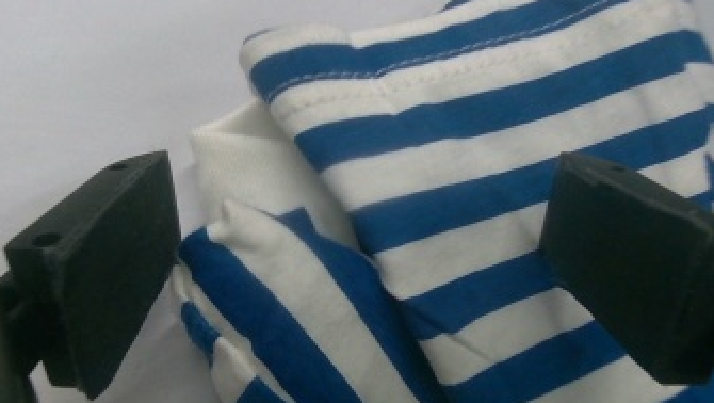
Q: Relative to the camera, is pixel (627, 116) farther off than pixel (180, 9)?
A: no
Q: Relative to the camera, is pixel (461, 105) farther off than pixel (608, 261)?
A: yes
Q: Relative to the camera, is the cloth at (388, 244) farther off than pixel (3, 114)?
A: no
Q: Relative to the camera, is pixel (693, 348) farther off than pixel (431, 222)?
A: no
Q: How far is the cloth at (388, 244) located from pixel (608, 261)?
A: 3.6 centimetres
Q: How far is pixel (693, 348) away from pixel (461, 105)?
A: 5.9 centimetres
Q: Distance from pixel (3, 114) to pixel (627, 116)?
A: 15.1 centimetres
